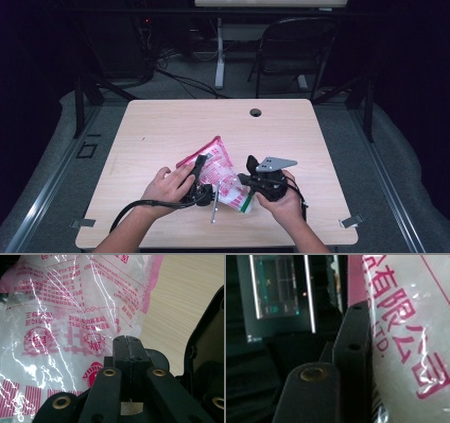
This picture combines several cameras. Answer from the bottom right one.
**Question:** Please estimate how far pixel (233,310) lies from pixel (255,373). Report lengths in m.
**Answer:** about 0.45 metres

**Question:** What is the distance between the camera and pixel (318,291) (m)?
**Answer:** about 1.80 metres

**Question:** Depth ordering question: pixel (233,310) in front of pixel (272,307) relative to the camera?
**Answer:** no

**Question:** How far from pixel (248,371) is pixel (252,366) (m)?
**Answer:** about 0.05 metres

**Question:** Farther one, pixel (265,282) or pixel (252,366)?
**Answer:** pixel (252,366)

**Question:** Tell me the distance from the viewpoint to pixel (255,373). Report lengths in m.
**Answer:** about 2.29 metres

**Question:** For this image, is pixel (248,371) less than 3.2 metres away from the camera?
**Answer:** yes

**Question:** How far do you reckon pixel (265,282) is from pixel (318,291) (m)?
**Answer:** about 0.29 metres

